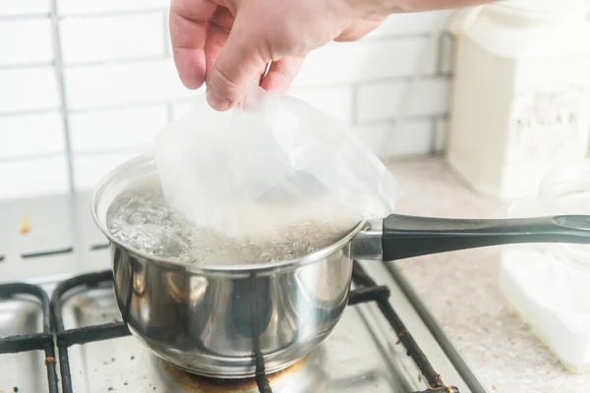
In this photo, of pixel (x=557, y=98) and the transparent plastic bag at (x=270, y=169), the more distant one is pixel (x=557, y=98).
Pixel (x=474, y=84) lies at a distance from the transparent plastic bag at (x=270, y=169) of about 0.316 m.
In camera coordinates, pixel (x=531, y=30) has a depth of 0.863 m.
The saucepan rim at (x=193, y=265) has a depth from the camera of 0.627 m.
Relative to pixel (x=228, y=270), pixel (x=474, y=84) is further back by 0.320 m.
